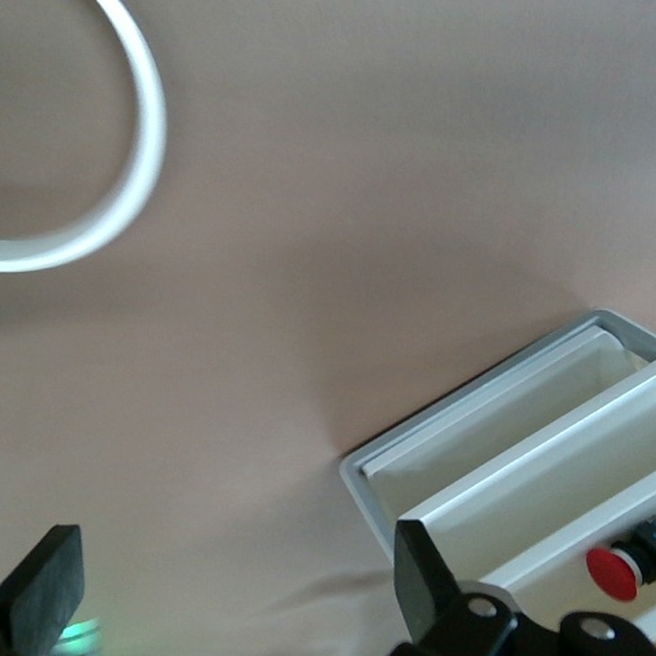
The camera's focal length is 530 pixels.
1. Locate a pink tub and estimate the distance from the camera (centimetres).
Not visible.
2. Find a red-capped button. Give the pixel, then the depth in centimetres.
x=633, y=559, 36 centimetres
